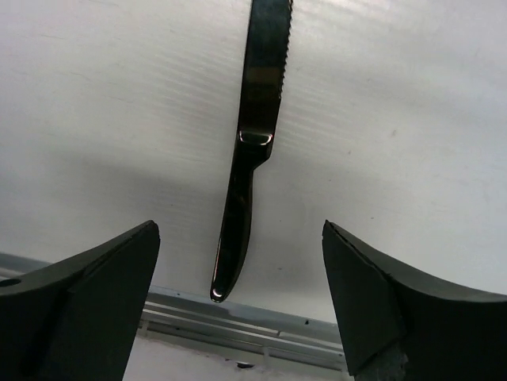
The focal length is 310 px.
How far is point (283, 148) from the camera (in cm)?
15.9
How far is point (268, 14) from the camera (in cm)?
13.2
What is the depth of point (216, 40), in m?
0.14
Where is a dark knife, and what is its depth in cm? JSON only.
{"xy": [270, 15], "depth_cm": 13.2}
